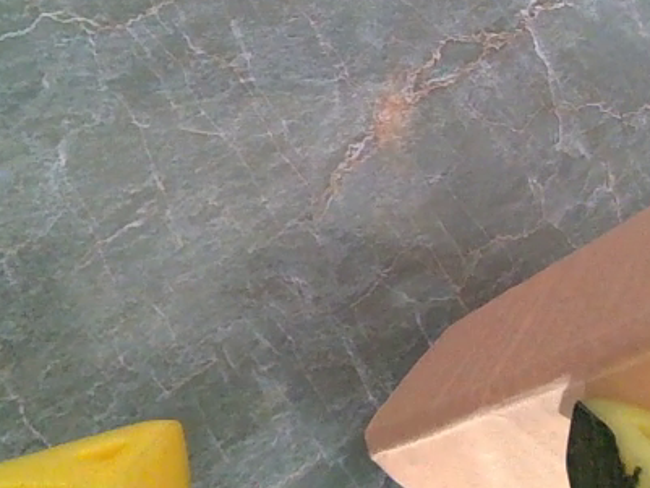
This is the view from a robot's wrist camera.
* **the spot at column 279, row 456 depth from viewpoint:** 14.9 cm
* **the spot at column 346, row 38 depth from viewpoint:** 16.2 cm
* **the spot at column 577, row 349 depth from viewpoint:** 9.6 cm
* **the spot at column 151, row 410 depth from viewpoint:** 13.7 cm
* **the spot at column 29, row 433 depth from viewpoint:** 12.7 cm
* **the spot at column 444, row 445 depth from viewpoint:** 12.5 cm
